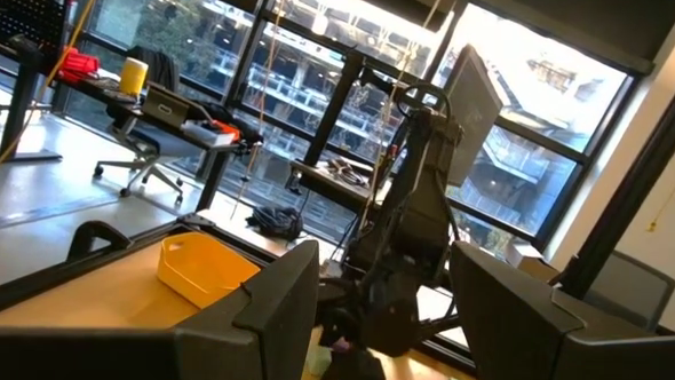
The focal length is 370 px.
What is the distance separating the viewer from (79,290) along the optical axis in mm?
497

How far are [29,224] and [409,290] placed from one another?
96.38 inches

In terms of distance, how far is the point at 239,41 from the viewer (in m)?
3.51

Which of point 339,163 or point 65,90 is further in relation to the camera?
point 65,90

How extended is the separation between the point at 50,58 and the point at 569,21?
3.65m

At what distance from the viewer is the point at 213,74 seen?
140.76 inches

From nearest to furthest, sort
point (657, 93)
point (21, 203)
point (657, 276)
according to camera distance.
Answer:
1. point (657, 276)
2. point (21, 203)
3. point (657, 93)

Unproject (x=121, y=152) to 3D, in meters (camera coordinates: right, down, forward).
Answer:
(-2.019, -0.347, 3.525)

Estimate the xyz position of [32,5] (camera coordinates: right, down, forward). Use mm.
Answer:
(-1554, -942, 1943)

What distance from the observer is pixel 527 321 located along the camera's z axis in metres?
0.06

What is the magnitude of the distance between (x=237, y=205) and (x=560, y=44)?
318.2 cm

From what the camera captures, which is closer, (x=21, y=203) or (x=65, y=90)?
(x=21, y=203)

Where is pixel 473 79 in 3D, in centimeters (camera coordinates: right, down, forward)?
(39.7, -32.3, 106.8)

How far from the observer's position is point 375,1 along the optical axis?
3.21 m

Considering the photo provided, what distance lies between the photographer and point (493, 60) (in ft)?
10.61

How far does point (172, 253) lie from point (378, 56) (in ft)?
10.30

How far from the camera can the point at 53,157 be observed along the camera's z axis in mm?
2981

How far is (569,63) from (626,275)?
1.98 m

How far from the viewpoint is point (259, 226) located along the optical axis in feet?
10.42

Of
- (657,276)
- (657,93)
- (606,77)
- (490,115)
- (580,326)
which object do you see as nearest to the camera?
(580,326)

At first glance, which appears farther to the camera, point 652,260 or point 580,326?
point 652,260

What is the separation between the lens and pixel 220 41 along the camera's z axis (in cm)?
353.5

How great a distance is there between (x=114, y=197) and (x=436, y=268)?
9.728 feet
